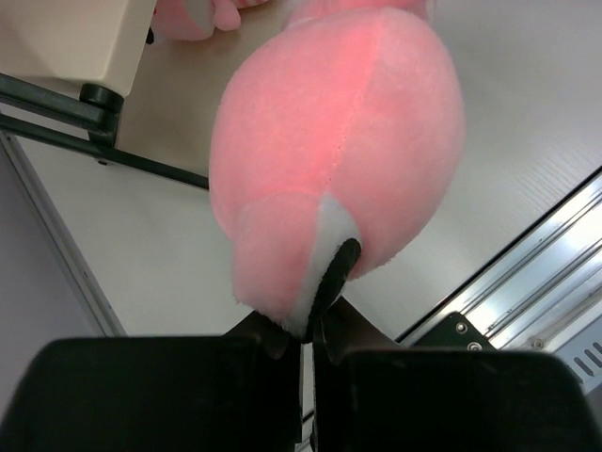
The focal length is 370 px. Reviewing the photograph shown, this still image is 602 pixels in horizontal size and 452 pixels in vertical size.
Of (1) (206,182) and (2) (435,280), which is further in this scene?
(1) (206,182)

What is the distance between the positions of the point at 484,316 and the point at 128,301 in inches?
16.56

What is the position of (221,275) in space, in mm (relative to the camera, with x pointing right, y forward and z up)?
(-101, 439, -58)

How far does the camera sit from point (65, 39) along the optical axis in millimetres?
243

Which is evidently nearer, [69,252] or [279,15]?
[279,15]

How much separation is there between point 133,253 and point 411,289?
35.5 centimetres

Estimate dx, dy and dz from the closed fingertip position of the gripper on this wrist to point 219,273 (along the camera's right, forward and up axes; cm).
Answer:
(-10.4, 29.2, -3.7)

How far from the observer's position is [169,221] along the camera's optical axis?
474 millimetres

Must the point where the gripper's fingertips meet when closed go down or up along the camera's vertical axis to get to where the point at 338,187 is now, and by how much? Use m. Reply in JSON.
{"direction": "up", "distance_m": 0.029}

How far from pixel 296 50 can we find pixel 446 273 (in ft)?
1.024

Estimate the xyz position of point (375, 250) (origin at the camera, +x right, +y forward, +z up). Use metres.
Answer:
(0.020, 0.107, -0.007)

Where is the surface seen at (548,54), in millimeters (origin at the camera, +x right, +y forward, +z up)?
(248, 370, 176)

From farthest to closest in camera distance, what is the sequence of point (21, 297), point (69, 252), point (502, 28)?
point (69, 252) → point (21, 297) → point (502, 28)

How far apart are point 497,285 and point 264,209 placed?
0.329 metres

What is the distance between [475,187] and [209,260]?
1.018ft

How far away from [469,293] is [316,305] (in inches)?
12.26

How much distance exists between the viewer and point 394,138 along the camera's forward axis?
0.096 m

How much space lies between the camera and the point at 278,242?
0.291 feet

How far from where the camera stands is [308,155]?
0.307ft

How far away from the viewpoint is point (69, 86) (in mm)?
243

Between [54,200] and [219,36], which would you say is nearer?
[219,36]

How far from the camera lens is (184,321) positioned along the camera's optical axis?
0.445 m

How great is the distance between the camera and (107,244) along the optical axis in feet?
1.636

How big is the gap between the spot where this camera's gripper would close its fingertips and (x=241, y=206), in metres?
0.056

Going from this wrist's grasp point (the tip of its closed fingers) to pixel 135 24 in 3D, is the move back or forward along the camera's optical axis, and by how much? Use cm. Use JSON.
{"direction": "forward", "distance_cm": 8.6}

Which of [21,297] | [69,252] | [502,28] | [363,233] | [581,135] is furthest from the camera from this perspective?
[69,252]

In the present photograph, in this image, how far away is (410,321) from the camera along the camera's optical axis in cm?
36.9
